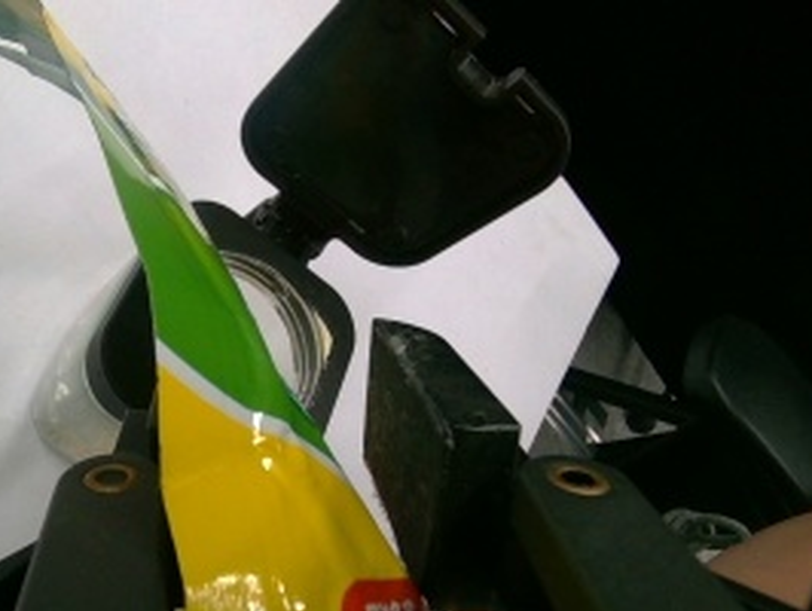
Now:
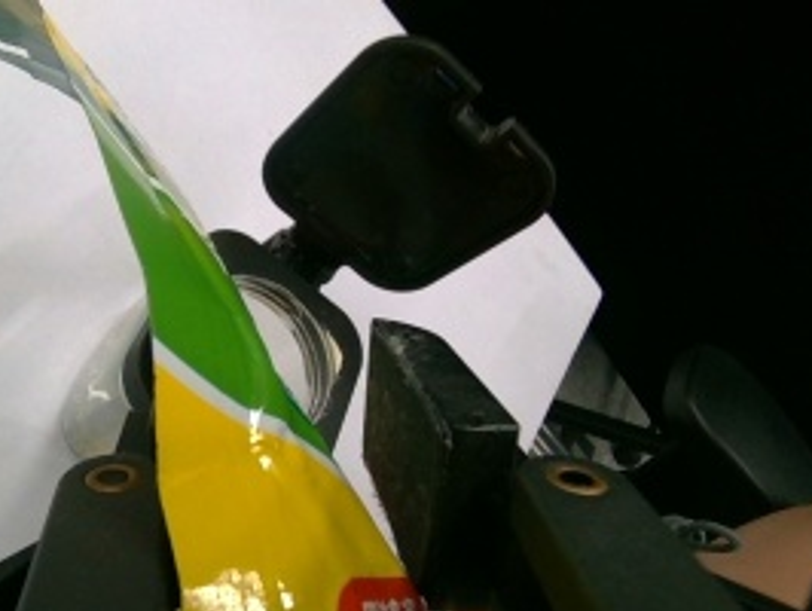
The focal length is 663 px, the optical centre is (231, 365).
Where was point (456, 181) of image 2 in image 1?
[458, 142]
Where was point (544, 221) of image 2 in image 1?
[558, 185]
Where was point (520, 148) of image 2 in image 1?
[530, 103]
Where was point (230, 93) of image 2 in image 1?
[218, 49]
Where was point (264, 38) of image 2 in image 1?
out of view
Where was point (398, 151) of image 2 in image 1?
[392, 108]
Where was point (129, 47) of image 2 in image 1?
[106, 0]
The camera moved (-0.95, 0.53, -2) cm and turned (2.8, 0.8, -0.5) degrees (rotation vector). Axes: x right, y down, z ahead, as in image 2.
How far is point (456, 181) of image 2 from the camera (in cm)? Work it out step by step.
In image 1: (458, 142)
Lens distortion: small
Without the rotation = (458, 142) rotated by (-2.8, -0.8, 0.5) degrees = (446, 180)
Parallax in x = 446 - 456 = -10 px
Pixels from centre = 446 - 231 = 215 px
Depth = (focal length · move right - pixels from centre · move ahead) / parallax = (663 · (-0.95) - 215 · (-2)) / (-10) = (-629.85 - (-430)) / (-10) = -199.85 / (-10) = 20.0 cm
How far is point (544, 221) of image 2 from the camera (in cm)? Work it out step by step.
In image 1: (558, 185)
Lens distortion: small
Without the rotation = (558, 185) rotated by (-2.8, -0.8, 0.5) degrees = (544, 223)
Parallax in y = 223 - 221 = 2 px, too small to triangulate
Depth ≈ 47.8 cm
